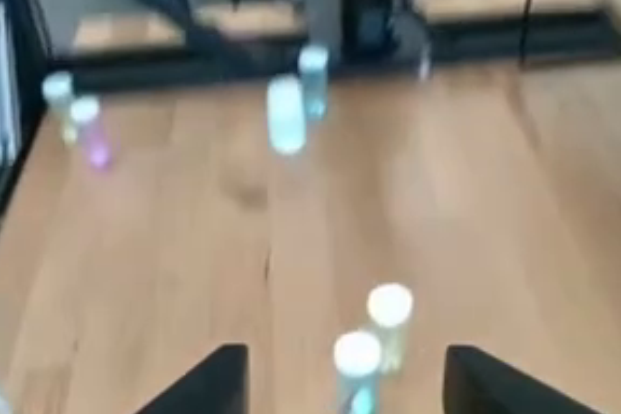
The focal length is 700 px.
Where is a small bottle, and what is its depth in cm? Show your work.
Position in the image: (315, 54)
Endpoints: (313, 46), (313, 121)
Apparent size = 121 - 46 = 75 px
Physical size ≈ 7.4 cm
Distance from the camera = focal length · physical size / apparent size = 700 · 7.4 / 75 = 69.1 cm
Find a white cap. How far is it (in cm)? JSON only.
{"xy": [391, 298], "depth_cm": 43.2}
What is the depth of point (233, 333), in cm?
50.1
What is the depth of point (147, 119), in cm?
71.8
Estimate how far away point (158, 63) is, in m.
0.779
